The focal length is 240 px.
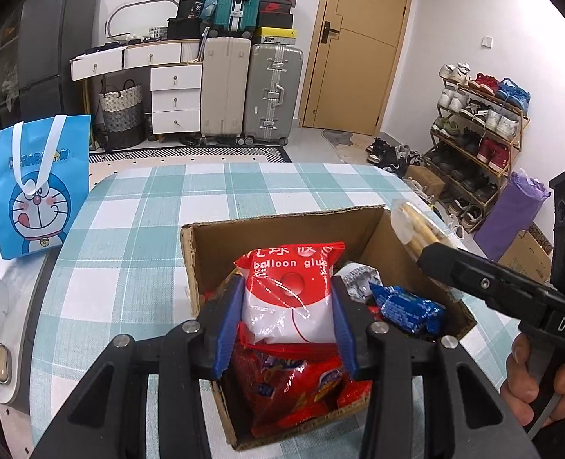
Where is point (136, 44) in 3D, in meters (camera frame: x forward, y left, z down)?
(1.049, 1.008, -1.242)

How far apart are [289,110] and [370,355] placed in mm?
1789

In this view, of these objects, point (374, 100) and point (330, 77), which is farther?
point (374, 100)

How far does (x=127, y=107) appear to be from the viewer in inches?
52.54

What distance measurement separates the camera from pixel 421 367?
6.2 centimetres

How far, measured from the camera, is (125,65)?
1.107 meters

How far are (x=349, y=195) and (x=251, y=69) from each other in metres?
1.356

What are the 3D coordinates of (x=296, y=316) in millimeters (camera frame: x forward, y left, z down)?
(106, -6, 40)

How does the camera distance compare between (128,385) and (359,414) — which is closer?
(128,385)

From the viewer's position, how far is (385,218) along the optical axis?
0.272 m

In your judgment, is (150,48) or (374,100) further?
(374,100)

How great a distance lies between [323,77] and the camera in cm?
206.3

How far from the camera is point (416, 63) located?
1910mm

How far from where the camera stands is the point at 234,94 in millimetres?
1466

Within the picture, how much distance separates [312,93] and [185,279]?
7.833 feet

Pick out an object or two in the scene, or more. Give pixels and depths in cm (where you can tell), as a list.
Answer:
- shoe rack (481, 138): 125.5 cm
- open cardboard box (277, 228): 23.2 cm
- blue packet (408, 310): 18.8 cm
- blue cartoon tote bag (38, 185)

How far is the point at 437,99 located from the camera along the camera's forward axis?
177.6 centimetres

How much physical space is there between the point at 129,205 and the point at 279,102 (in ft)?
4.796
